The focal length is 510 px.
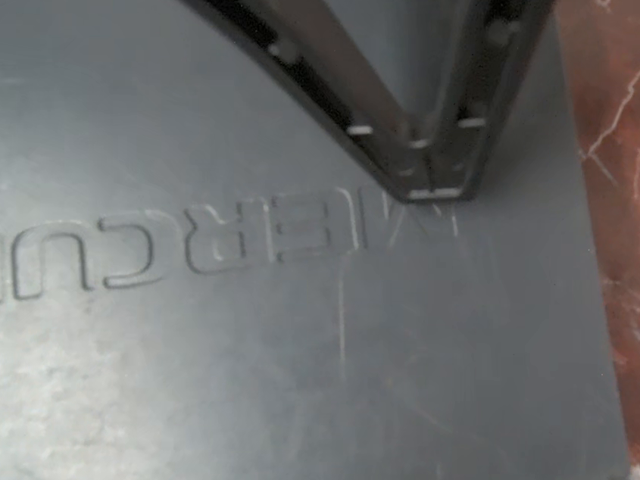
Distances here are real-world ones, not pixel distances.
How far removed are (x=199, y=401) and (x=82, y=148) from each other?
50mm

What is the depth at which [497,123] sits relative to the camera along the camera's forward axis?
7.0 centimetres

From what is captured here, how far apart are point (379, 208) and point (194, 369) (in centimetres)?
4.3

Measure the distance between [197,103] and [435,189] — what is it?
5.0 centimetres

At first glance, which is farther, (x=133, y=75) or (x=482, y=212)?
(x=133, y=75)

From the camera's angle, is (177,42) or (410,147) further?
(177,42)

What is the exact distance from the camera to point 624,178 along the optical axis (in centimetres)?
11.0

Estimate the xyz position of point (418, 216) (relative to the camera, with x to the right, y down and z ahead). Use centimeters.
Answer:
(1.9, -0.4, 9.6)

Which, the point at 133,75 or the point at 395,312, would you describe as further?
the point at 133,75

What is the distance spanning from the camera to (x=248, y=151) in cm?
10.6

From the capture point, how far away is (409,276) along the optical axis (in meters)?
0.09

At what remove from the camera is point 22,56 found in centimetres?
11.9

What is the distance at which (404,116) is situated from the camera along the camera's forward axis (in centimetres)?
7.9

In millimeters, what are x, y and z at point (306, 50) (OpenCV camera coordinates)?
(-1, -21, 67)

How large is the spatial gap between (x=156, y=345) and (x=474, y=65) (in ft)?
0.24

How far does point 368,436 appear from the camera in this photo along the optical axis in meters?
0.09

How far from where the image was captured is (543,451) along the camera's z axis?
0.264ft

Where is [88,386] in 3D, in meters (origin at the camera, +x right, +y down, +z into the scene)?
(-0.039, 0.025, 0.102)

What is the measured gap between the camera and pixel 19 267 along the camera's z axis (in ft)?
0.36

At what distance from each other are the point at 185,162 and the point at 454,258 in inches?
2.09

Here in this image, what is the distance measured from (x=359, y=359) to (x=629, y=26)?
0.326ft
